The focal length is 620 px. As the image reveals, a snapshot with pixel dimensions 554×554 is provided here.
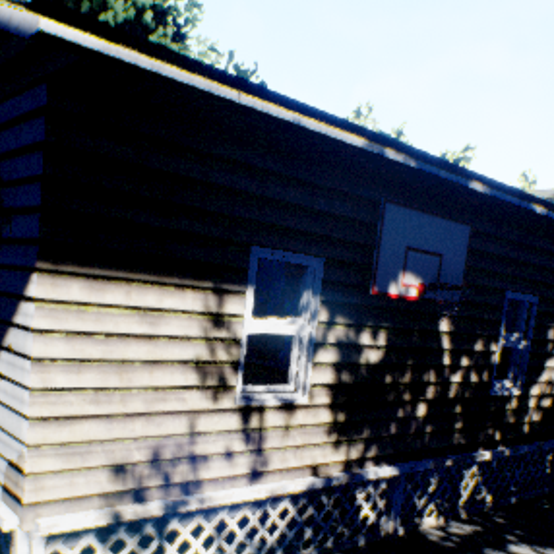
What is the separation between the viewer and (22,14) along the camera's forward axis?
150 inches

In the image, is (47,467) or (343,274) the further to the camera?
(343,274)

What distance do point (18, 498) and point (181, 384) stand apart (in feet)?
5.64

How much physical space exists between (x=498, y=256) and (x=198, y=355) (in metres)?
5.37

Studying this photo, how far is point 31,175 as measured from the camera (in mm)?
4968

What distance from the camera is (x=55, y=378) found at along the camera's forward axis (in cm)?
488

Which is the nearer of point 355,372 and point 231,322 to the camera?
point 231,322

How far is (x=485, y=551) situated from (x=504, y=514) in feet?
6.48

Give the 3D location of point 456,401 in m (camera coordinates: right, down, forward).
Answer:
(2.58, 1.85, 8.86)

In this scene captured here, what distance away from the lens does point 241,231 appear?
6110 mm

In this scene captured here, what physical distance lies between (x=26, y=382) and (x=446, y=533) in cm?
646

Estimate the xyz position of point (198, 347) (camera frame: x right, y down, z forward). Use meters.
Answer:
(-0.75, 0.70, 5.82)

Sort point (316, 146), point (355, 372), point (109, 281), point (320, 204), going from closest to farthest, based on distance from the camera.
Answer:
point (109, 281), point (316, 146), point (320, 204), point (355, 372)

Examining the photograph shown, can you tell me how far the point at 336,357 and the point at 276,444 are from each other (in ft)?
4.12

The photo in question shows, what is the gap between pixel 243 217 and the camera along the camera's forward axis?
6.12 m

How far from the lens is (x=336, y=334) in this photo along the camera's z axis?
7082 millimetres

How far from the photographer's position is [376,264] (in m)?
6.92

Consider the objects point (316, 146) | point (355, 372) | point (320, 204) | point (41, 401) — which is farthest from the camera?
point (355, 372)

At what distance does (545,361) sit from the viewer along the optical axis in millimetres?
10617

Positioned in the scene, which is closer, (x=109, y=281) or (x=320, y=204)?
(x=109, y=281)

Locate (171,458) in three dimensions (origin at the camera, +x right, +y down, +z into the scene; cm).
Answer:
(-101, 173, 564)

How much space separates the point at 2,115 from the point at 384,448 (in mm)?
5648

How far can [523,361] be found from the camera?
10.2m
